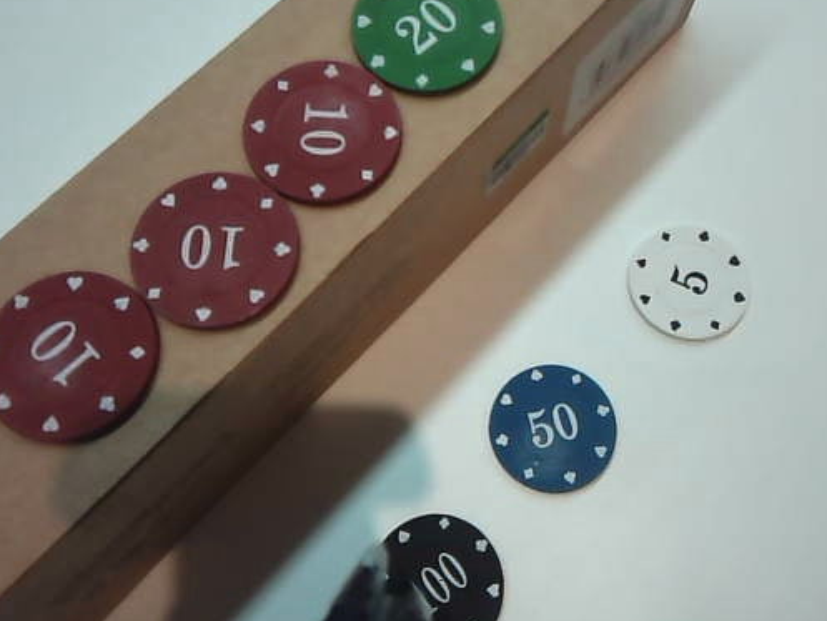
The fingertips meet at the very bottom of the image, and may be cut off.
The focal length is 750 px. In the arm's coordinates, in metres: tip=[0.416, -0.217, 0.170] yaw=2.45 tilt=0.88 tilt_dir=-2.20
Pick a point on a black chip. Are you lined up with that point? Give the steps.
Black chip: at (445, 583)
Where the gripper would land if it went straight down: (450, 595)
Error right in the picture ≈ -0.001 m
Error up in the picture ≈ 0.003 m
Picture right, in the arm's axes = (cos(yaw), sin(yaw)) = (cos(2.45), sin(2.45)) = (-0.770, 0.638)
Picture up, in the arm's axes = (-sin(yaw), cos(yaw)) = (-0.638, -0.770)
Move = error right × picture right + error up × picture up = -0.001 × (-0.770, 0.638) + 0.003 × (-0.638, -0.770) = (-0.001, -0.003) m
Goal = tip + move = (0.416, -0.217) + (-0.001, -0.003) = (0.415, -0.220) m
Length of the move = √((-0.001)² + (-0.003)²) = 0.003 m
Lined up (within 0.02 m)? 0.003 < 0.02, so yes
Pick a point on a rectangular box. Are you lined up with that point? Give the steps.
Rectangular box: at (343, 282)
Where the gripper would land if it went straight down: (450, 595)
Error right in the picture ≈ -0.023 m
Error up in the picture ≈ 0.070 m
Picture right, in the arm's axes = (cos(yaw), sin(yaw)) = (cos(2.45), sin(2.45)) = (-0.770, 0.638)
Picture up, in the arm's axes = (-sin(yaw), cos(yaw)) = (-0.638, -0.770)
Move = error right × picture right + error up × picture up = -0.023 × (-0.770, 0.638) + 0.070 × (-0.638, -0.770) = (-0.027, -0.069) m
Goal = tip + move = (0.416, -0.217) + (-0.027, -0.069) = (0.389, -0.286) m
Length of the move = √((-0.027)² + (-0.069)²) = 0.074 m
Lined up (within 0.02 m)? 0.074 ≥ 0.02, so no
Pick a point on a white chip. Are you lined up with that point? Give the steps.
White chip: at (689, 282)
Where the gripper would land if it went straight down: (450, 595)
Error right in the picture ≈ 0.076 m
Error up in the picture ≈ 0.095 m
Picture right, in the arm's axes = (cos(yaw), sin(yaw)) = (cos(2.45), sin(2.45)) = (-0.770, 0.638)
Picture up, in the arm's axes = (-sin(yaw), cos(yaw)) = (-0.638, -0.770)
Move = error right × picture right + error up × picture up = 0.076 × (-0.770, 0.638) + 0.095 × (-0.638, -0.770) = (-0.119, -0.025) m
Goal = tip + move = (0.416, -0.217) + (-0.119, -0.025) = (0.297, -0.242) m
Length of the move = √((-0.119)² + (-0.025)²) = 0.122 m
Lined up (within 0.02 m)? 0.122 ≥ 0.02, so no
